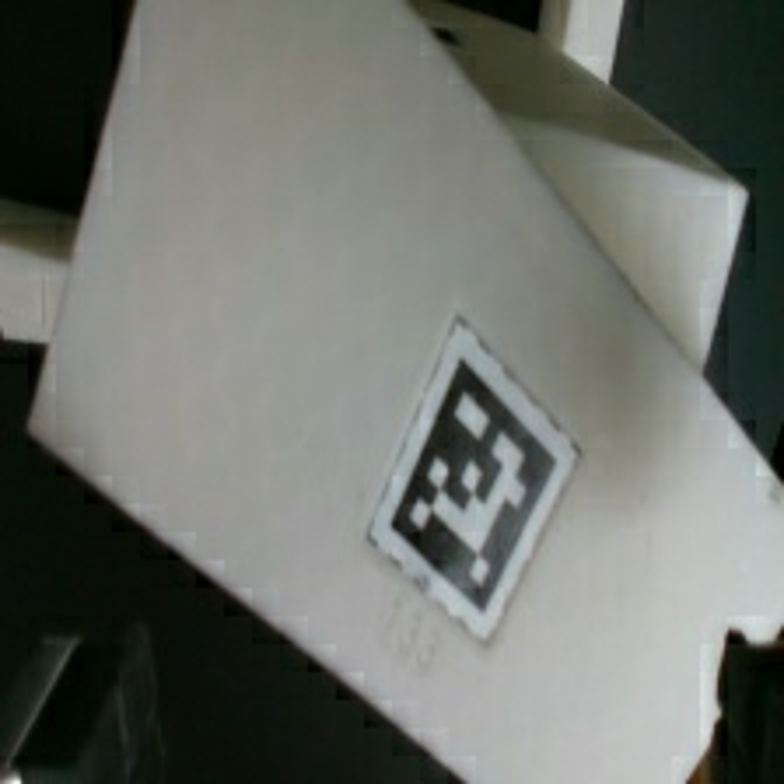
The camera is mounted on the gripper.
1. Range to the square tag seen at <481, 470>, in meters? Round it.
The depth is 0.09 m.
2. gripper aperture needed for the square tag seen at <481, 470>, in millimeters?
24 mm or so.
